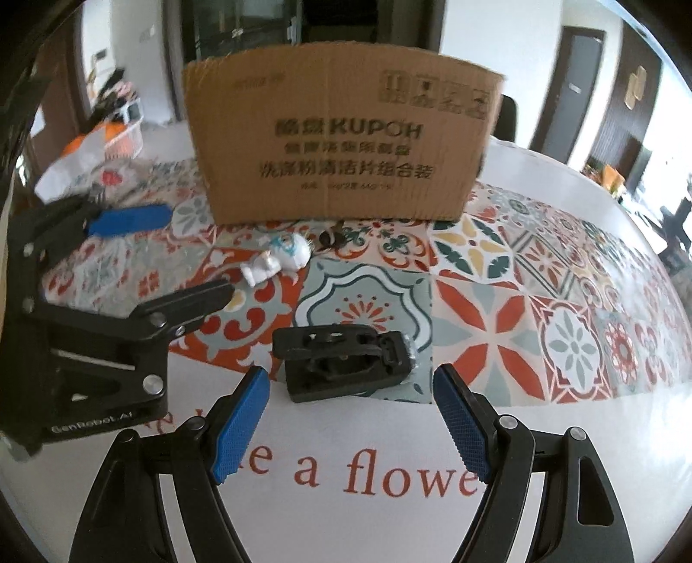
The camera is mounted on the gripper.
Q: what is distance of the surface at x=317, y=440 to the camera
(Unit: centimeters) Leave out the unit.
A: 12.8
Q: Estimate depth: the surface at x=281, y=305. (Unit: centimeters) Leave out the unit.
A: 17.8
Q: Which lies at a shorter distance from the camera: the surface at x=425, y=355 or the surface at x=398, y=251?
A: surface at x=425, y=355
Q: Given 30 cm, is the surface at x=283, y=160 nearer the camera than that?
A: Yes.
